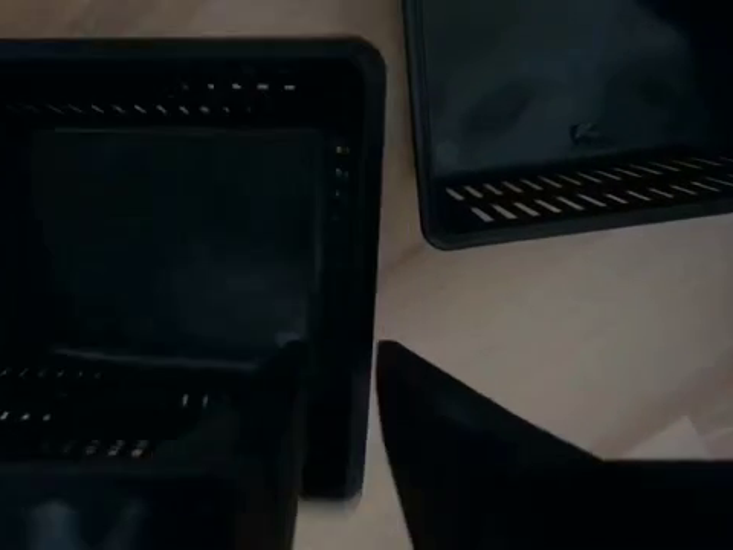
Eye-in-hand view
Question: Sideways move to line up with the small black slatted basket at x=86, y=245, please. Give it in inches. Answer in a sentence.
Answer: The side offset from the fingertips to the small black slatted basket at x=86, y=245 works out to 3.5 in to the left.

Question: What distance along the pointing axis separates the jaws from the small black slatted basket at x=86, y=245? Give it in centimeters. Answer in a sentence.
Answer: Ignoring sideways offset, the small black slatted basket at x=86, y=245 is ahead of the fingertips along the gripper's pointing direction by 7.6 cm.

